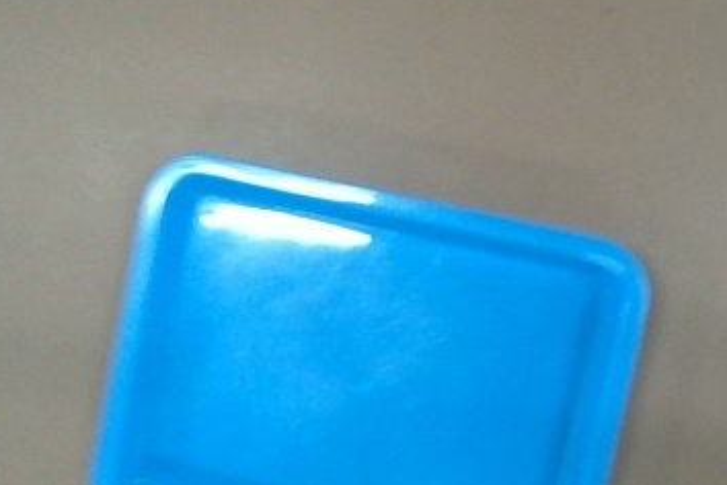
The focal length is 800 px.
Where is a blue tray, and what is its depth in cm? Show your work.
Location: (368, 391)
Edges: (117, 339), (613, 452)
Apparent size = sqrt((613 - 117)**2 + (452 - 339)**2) = 509 px
Actual size ~ 33.5 cm
Distance from the camera = focal length * actual size / apparent size = 800 * 33.5 / 509 = 52.7 cm
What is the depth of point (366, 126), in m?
0.541
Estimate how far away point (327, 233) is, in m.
0.545
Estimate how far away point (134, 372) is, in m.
0.538
